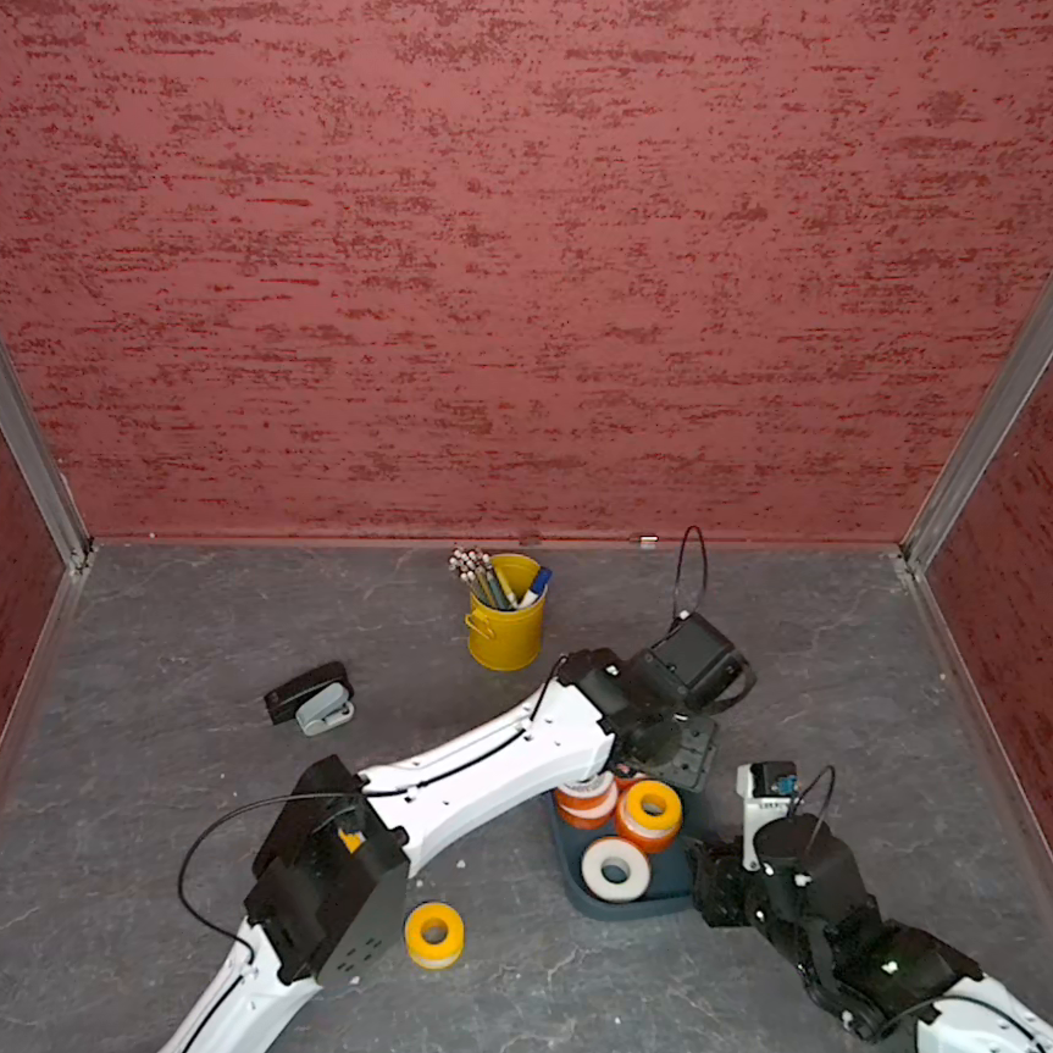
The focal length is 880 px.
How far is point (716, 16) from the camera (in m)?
0.767
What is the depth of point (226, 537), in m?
1.262
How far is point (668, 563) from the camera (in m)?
1.231
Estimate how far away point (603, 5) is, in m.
0.759
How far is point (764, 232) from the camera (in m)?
0.919
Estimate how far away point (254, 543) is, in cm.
124.4
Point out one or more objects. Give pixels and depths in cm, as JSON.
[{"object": "pens in cup", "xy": [474, 565], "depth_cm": 97.9}, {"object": "black grey stapler", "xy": [321, 702], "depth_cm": 101.9}]
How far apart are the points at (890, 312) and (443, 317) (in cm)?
50.4
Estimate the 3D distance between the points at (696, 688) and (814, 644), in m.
0.509
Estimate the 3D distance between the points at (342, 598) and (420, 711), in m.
0.210
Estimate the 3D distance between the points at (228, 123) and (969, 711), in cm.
107.8
